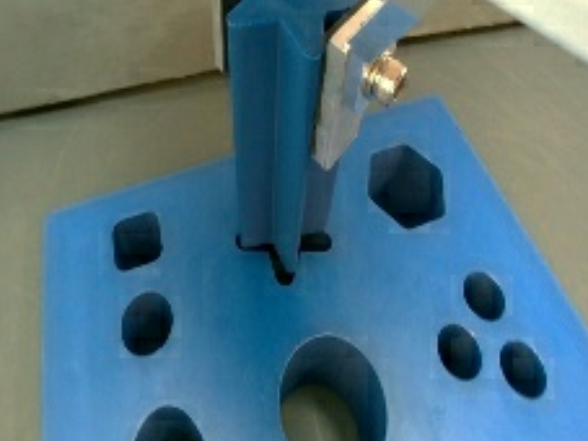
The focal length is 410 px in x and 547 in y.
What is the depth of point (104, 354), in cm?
17.2
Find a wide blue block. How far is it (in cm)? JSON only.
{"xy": [464, 369], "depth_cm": 18.2}
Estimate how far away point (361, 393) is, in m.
0.19
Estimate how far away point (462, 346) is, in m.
0.18
